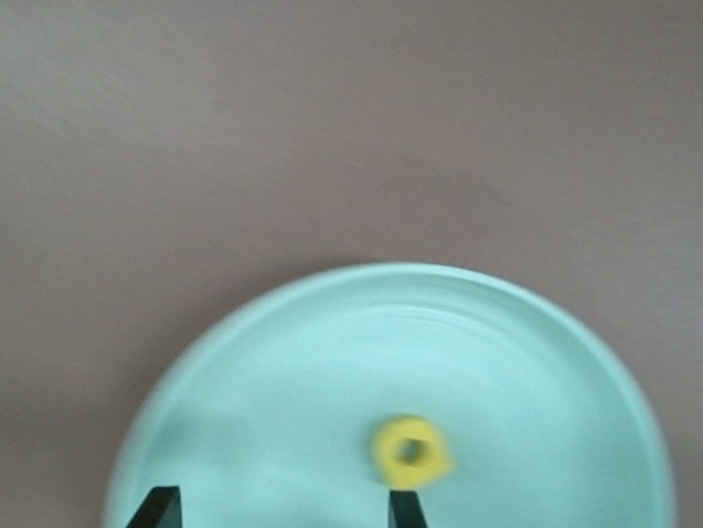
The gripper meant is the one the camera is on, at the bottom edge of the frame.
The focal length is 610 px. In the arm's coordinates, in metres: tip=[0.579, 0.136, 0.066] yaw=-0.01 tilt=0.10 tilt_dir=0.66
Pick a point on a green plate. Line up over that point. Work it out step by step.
Green plate: pixel (263, 419)
Where the gripper would land: (283, 450)
Error right in the picture ≈ -0.007 m
Error up in the picture ≈ 0.012 m
Picture right, in the arm's axes = (cos(yaw), sin(yaw)) = (cos(-0.01), sin(-0.01)) = (1.000, -0.010)
Picture up, in the arm's axes = (-sin(yaw), cos(yaw)) = (0.010, 1.000)
Move = error right × picture right + error up × picture up = -0.007 × (1.000, -0.010) + 0.012 × (0.010, 1.000) = (-0.007, 0.012) m
New position = tip + move = (0.579, 0.136) + (-0.007, 0.012) = (0.572, 0.148) m
Distance to move = √((-0.007)² + 0.012²) = 0.014 m
Lined up to begin with (within 0.02 m)? 0.014 < 0.02, so yes
